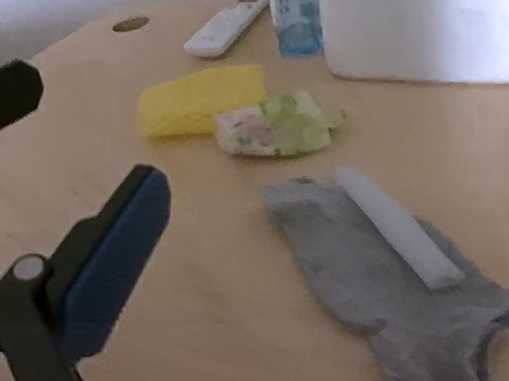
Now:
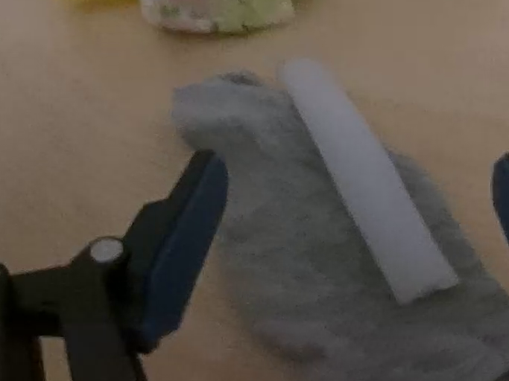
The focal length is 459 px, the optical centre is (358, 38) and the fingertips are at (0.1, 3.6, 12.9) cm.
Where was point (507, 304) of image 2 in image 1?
[498, 289]
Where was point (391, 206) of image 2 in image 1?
[417, 240]
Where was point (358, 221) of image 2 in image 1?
[397, 249]
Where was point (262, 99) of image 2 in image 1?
[323, 189]
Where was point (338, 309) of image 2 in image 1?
[392, 300]
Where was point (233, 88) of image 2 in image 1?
[301, 185]
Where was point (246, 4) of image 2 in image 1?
[298, 135]
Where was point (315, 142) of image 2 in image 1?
[363, 211]
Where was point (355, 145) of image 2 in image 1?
[389, 210]
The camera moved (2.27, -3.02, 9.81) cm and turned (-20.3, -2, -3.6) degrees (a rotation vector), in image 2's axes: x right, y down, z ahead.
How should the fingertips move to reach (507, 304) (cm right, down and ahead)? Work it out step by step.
Same point in image 1: (498, 289)
Lens distortion: large, but it mostly cancels out here
Corrected for the turn = (498, 289) rotated by (20.3, 2, 3.6) degrees = (489, 115)
Shift in y = 115 − 304 = -189 px
Pixels from centre = 115 − 38 = 77 px
Depth = (focal length × move down − pixels from centre × move ahead) ÷ shift = (459 × (-3.02) − 77 × 9.81) ÷ (-189) = (-1386.18 − 755.37) ÷ (-189) = -2141.55 ÷ (-189) = 11.3 cm
Right of the camera ≈ 4.4 cm
Down from the camera ≈ 7.8 cm
From the fingertips = (right, down, depth) − fingertips = (4.4, 7.8, 11.3) − (0.1, 3.6, 12.9) = (4.3, 4.2, -1.6) cm
If I closed now, would that point be between the fingertips? no
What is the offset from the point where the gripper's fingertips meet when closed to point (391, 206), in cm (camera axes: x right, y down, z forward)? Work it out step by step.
Same point in image 1: (417, 240)
Lens distortion: too large to triangulate
Estimated depth ≈ 13.7 cm
Right of the camera ≈ 1.0 cm
Down from the camera ≈ 5.3 cm
From the fingertips = (right, down, depth) − fingertips = (1.0, 5.3, 13.7) − (0.1, 3.6, 12.9) = (0.9, 1.7, 0.8) cm
If I closed now, would that point be between the fingertips? maybe
